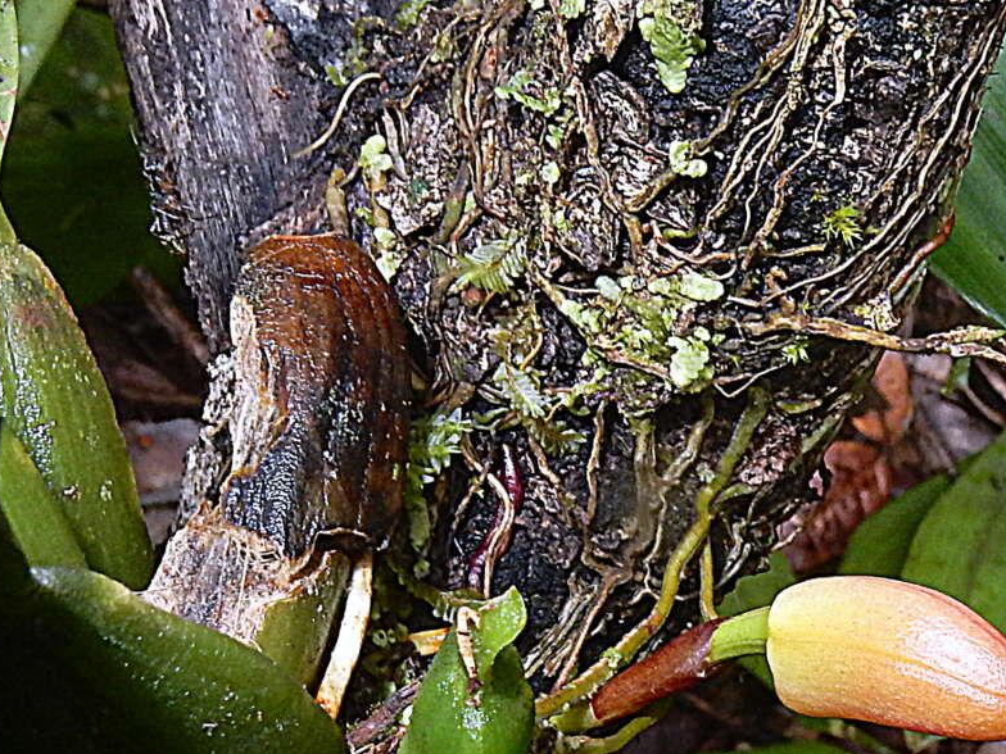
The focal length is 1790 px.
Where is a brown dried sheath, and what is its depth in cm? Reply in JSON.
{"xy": [293, 450], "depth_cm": 27.4}
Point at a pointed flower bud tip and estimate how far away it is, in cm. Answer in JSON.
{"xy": [901, 659], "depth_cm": 23.6}
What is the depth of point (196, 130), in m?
0.312
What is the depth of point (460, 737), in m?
0.242
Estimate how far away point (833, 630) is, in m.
0.241
